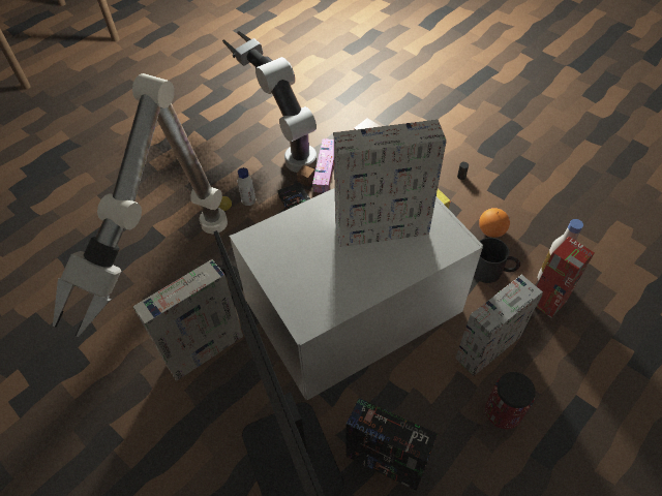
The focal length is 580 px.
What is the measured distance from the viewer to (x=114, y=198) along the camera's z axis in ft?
3.83

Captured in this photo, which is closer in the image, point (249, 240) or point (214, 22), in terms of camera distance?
point (249, 240)

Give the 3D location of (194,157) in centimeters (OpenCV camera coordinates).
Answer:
(-33.2, -22.1, 142.4)

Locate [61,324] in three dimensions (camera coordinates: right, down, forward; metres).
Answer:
(-0.690, 0.197, 1.492)

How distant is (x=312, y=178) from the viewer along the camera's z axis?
5.788 ft

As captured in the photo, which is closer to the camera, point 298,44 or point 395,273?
point 395,273

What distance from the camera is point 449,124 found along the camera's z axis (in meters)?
1.91

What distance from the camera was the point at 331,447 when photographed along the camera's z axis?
129.1 cm

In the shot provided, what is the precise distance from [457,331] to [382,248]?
0.34m

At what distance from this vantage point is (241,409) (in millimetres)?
1348

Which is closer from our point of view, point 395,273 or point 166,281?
point 395,273

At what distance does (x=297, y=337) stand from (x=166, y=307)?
0.28 meters

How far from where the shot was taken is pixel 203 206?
62.07 inches

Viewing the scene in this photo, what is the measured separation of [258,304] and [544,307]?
716mm

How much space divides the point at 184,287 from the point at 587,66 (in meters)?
1.66

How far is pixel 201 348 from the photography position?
136.9cm

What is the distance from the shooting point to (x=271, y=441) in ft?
4.24
